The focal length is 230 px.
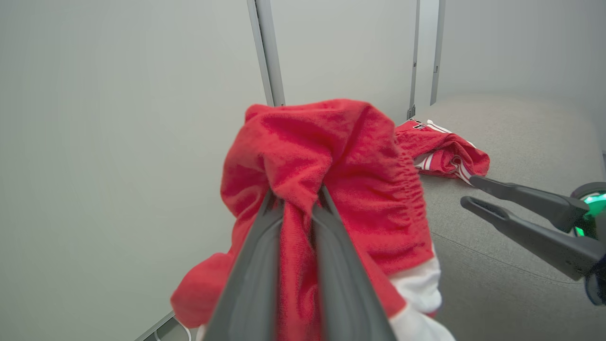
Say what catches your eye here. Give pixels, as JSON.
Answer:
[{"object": "cloth", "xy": [331, 161]}]

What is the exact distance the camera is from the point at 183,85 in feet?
1.737

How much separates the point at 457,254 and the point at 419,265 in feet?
1.235

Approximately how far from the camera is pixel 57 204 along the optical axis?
411 mm

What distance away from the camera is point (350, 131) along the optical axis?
9.0 cm

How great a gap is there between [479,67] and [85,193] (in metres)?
1.615

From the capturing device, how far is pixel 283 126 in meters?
0.090

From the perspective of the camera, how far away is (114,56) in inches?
16.92

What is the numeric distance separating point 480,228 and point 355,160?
1.365 ft

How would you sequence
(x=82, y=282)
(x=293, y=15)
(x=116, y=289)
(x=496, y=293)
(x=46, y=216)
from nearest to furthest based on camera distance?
(x=496, y=293), (x=46, y=216), (x=82, y=282), (x=116, y=289), (x=293, y=15)

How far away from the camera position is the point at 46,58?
14.28 inches

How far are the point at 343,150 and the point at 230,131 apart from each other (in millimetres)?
593

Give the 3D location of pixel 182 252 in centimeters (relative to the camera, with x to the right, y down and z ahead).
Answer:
(-31.8, 23.9, 61.2)

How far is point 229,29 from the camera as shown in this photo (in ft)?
1.899

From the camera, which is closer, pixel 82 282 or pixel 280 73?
pixel 82 282

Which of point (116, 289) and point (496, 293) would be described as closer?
point (496, 293)

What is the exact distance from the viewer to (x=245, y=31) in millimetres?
610

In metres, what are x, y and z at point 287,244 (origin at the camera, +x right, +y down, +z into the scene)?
(-0.005, 0.026, 0.073)
